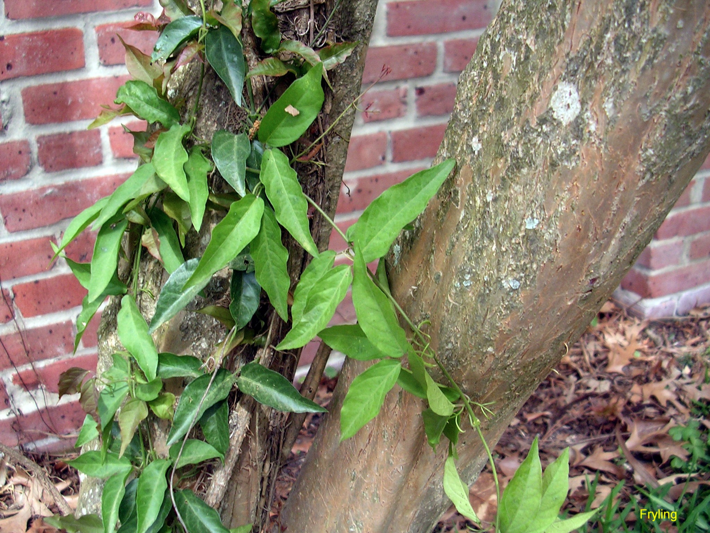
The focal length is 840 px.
Measure longest side of the red brick seen at (x=69, y=99).
A: 0.3 feet
B: 0.6 feet
B: 0.6 feet

